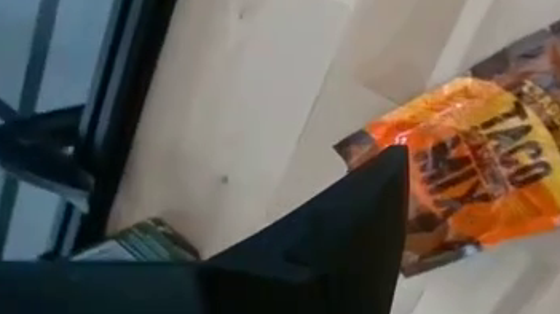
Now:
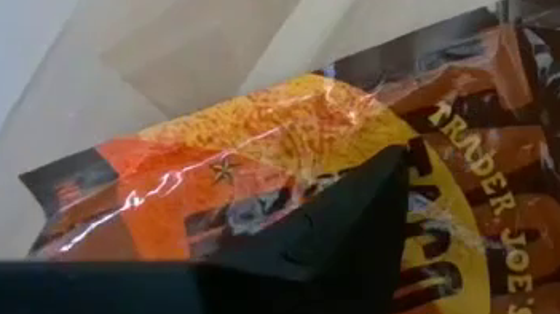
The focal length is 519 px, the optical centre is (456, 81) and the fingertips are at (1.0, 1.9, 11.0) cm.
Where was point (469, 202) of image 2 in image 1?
[548, 130]
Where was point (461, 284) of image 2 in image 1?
[551, 170]
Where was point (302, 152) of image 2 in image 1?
[461, 116]
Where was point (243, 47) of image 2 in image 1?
[425, 61]
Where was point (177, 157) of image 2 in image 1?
[402, 127]
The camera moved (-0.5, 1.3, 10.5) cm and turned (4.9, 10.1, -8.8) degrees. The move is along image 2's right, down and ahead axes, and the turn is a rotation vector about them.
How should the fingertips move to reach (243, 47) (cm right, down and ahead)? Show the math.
Match in image 1: (425, 61)
Lens distortion: small
With the camera's turn undone = (425, 61) rotated by (-4.9, -10.1, 8.8) degrees = (332, 94)
Shift in x = 332 - 243 = 89 px
Pixels from centre = 332 - 456 = -124 px
Depth = (focal length × move right - pixels from centre × move ahead) / shift = (519 × (-0.5) - (-124) × 10.5) / 89 = (-259.5 - (-1302)) / 89 = 1042.5 / 89 = 11.7 cm
Right of the camera = (x - centre x) × depth / focal length = (243 - 456) × 11.7 / 519 = -4.8 cm
Down from the camera = (y - centre y) × depth / focal length = (47 - 81) × 11.7 / 519 = -0.8 cm
From the fingertips = (right, down, depth) - fingertips = (-4.8, -0.8, 11.7) - (1.0, 1.9, 11.0) = (-5.8, -2.7, 0.7) cm
Is that point where the fingertips would close? no
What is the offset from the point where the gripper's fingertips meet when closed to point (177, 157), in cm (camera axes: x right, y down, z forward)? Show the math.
Match in image 1: (402, 127)
Lens distortion: small
With the camera's turn undone = (402, 127) rotated by (-4.9, -10.1, 8.8) degrees = (296, 158)
Shift in x = 296 - 177 = 119 px
Pixels from centre = 296 - 456 = -160 px
Depth = (focal length × move right - pixels from centre × move ahead) / shift = (519 × (-0.5) - (-160) × 10.5) / 119 = (-259.5 - (-1680)) / 119 = 1420.5 / 119 = 11.9 cm
Right of the camera = (x - centre x) × depth / focal length = (177 - 456) × 11.9 / 519 = -6.4 cm
Down from the camera = (y - centre y) × depth / focal length = (157 - 81) × 11.9 / 519 = 1.7 cm
From the fingertips = (right, down, depth) - fingertips = (-6.4, 1.7, 11.9) - (1.0, 1.9, 11.0) = (-7.4, -0.2, 0.9) cm
Is that point where the fingertips would close? no
